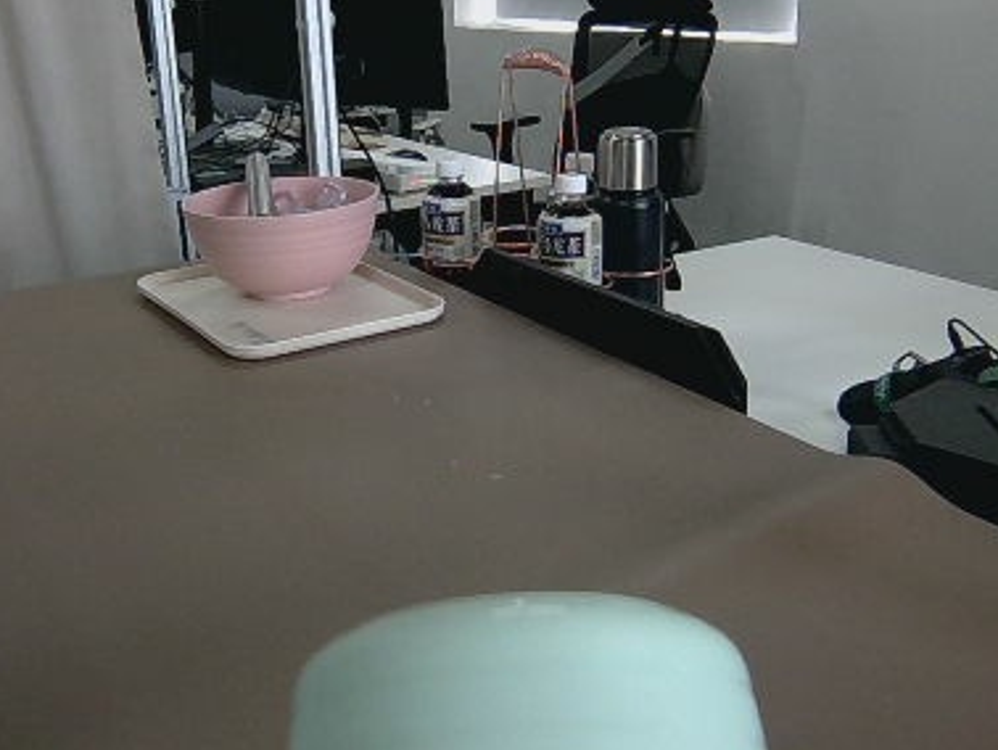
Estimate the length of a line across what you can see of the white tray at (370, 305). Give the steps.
True size: about 25.8 cm
Edges: (170, 311), (439, 311)
Apparent size = 439 - 170 = 269 px
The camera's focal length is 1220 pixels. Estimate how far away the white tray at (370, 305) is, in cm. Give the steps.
Depth = focal length * true size / apparent size = 1220 * 25.8 / 269 = 117.0 cm
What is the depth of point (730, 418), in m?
0.873
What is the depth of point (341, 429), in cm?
88.7
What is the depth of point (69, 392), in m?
0.994
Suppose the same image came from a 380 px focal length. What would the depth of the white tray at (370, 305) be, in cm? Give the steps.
Depth = focal length * true size / apparent size = 380 * 25.8 / 269 = 36.4 cm
